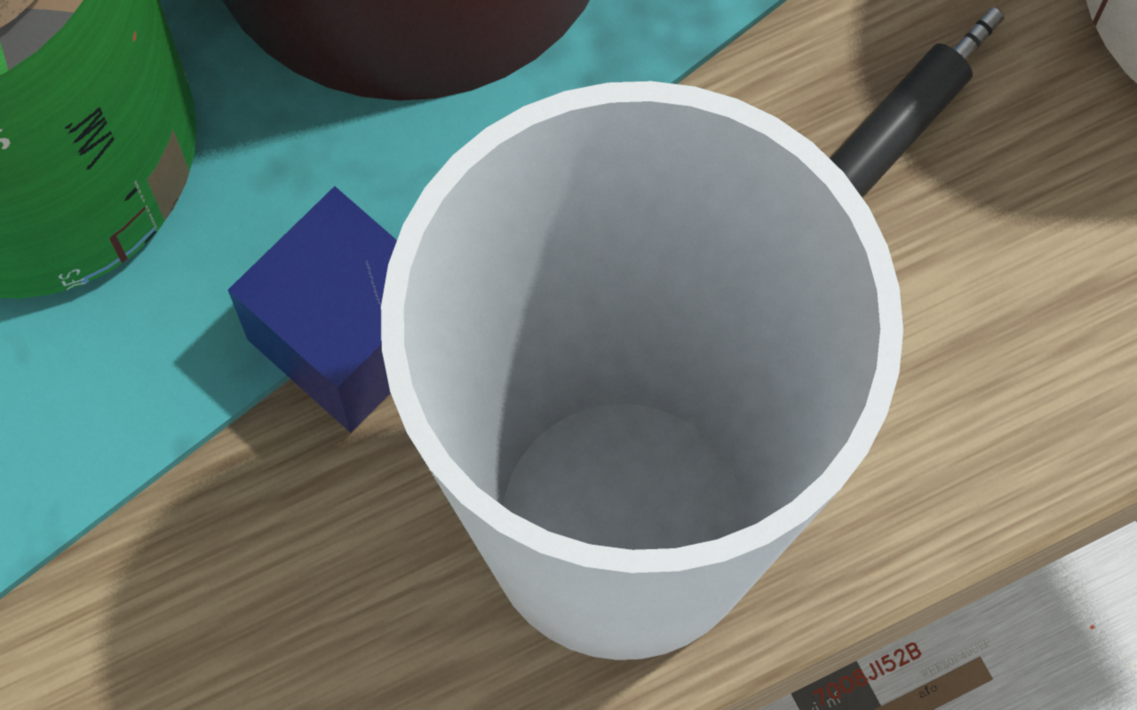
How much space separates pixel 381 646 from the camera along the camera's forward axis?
0.405 metres

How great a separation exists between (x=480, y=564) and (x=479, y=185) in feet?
0.352

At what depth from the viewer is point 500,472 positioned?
40.1cm

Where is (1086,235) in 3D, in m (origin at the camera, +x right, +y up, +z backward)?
(0.096, 0.022, -0.430)

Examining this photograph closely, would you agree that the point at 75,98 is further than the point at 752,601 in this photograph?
No

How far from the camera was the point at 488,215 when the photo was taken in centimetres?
33.1

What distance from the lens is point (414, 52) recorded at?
1.367 feet

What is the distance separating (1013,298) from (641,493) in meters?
0.079

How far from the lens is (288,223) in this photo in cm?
42.7

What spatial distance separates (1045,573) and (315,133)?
75.2 cm

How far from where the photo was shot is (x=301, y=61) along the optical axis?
430mm

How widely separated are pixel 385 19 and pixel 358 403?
0.067 meters

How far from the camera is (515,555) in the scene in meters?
0.314

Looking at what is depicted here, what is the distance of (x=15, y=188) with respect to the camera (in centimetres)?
37.3

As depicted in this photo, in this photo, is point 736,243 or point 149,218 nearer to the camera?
point 736,243

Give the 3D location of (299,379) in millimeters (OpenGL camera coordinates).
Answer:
(-48, -4, -411)

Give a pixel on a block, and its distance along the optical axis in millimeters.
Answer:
(323,306), 394 millimeters

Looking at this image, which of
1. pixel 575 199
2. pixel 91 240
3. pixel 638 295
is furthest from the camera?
pixel 91 240
